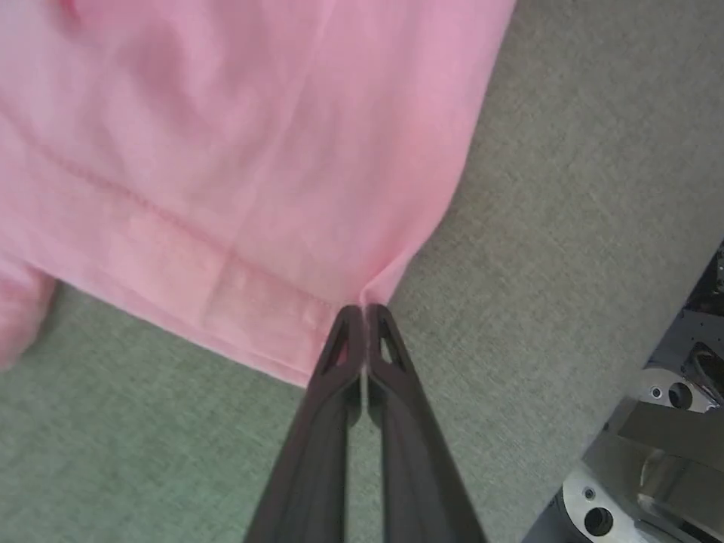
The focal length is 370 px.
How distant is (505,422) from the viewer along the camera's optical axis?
12.6cm

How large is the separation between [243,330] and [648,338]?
14.7cm

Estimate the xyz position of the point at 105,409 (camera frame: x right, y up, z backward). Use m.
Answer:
(-0.075, -0.040, -0.110)

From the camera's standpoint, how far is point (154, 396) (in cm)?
11.1

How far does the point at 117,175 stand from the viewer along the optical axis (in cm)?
9.7

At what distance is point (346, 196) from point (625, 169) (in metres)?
0.110

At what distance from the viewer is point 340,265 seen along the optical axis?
112 millimetres

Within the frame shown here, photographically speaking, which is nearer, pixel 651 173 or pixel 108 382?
pixel 108 382

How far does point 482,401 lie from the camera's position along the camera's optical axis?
12.5 cm

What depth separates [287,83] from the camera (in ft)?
0.331

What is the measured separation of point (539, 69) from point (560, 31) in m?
0.020

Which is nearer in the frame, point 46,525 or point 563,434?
point 46,525

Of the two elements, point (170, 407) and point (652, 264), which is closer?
point (170, 407)

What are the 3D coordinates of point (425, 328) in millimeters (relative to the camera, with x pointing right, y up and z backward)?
(21, -19, -123)

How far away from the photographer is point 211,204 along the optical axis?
0.339 ft

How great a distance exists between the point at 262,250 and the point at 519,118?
0.332 feet

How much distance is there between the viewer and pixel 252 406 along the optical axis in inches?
4.48

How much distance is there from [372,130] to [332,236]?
34mm

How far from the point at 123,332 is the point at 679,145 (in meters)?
0.210

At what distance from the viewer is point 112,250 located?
10.0cm

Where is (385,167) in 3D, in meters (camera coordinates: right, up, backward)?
(0.007, 0.031, -0.111)
